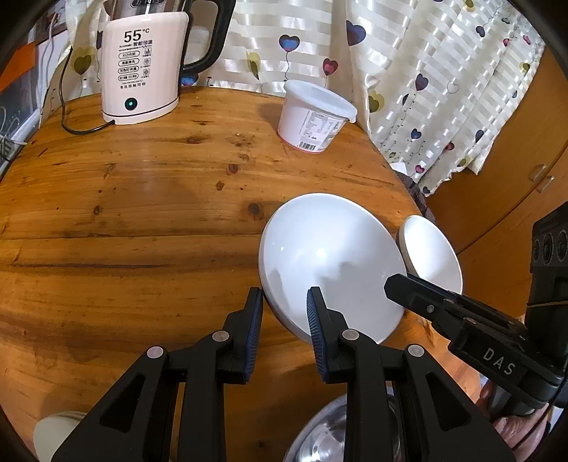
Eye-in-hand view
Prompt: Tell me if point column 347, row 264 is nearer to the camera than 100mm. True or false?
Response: False.

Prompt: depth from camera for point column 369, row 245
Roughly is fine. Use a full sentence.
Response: The picture puts point column 369, row 245 at a depth of 166mm.

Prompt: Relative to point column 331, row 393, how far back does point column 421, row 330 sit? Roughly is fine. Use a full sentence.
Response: The depth gap between point column 331, row 393 and the farther point column 421, row 330 is 64mm.

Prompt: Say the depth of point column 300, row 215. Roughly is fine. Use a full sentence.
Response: The picture puts point column 300, row 215 at a depth of 151mm.

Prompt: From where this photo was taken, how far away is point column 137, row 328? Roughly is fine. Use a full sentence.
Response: Point column 137, row 328 has a depth from the camera of 130mm.

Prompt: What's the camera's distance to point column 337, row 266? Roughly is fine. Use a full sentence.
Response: The estimated depth of point column 337, row 266 from the camera is 168mm.

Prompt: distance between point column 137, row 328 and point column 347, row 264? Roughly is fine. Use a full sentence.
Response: Measured point to point, point column 137, row 328 and point column 347, row 264 are 175mm apart.

